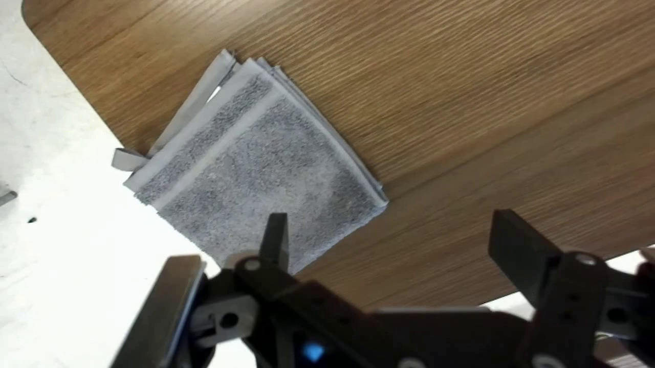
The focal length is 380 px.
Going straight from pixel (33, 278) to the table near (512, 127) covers 1.724 metres.
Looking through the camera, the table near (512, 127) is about 0.299 metres away.
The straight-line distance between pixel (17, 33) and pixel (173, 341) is 1.361 metres.
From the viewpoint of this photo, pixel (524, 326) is 0.092 metres away.
